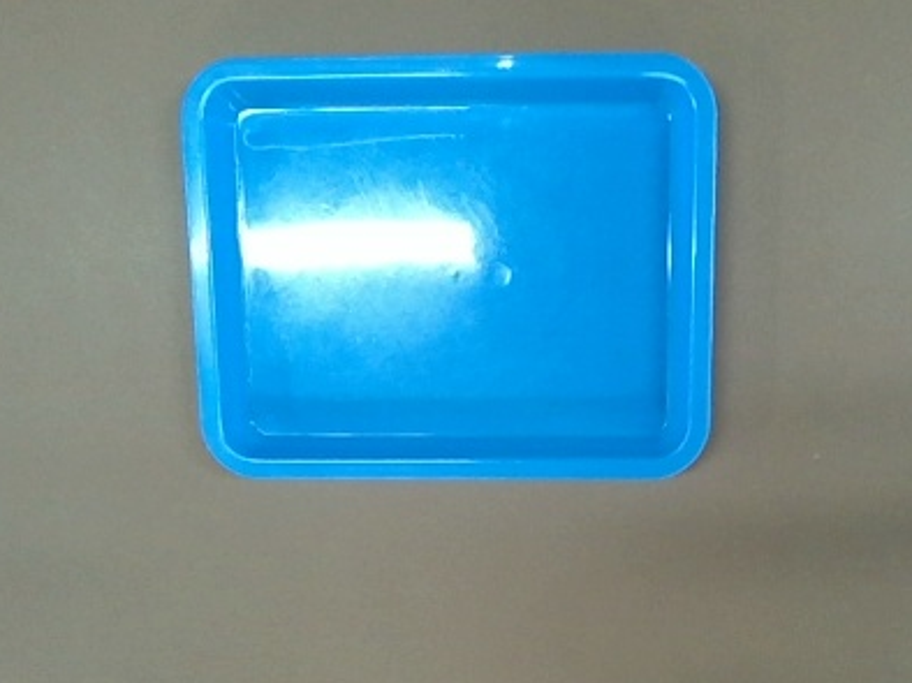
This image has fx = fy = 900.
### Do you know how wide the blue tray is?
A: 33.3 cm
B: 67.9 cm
A

